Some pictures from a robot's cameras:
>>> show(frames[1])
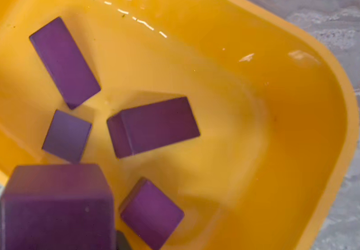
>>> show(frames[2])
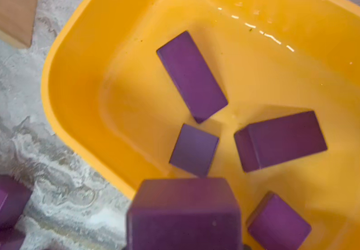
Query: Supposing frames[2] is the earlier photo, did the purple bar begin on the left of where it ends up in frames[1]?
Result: No
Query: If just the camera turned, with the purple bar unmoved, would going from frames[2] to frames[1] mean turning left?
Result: No
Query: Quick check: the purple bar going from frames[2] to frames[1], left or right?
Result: Left
